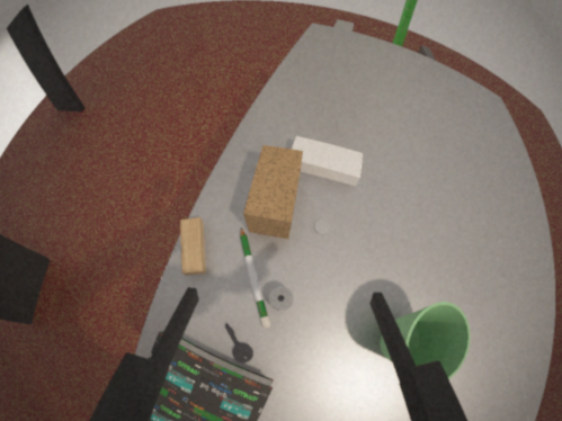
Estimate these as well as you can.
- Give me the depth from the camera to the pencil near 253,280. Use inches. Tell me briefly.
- 10.1 inches or so.
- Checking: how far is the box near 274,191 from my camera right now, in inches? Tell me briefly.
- Depth: 9.8 inches.
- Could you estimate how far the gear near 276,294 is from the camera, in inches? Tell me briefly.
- About 9.4 inches.
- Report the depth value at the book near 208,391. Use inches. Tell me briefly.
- Roughly 7.1 inches.
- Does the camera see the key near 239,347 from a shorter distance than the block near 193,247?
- Yes.
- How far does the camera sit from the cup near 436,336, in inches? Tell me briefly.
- Depth: 7.8 inches.
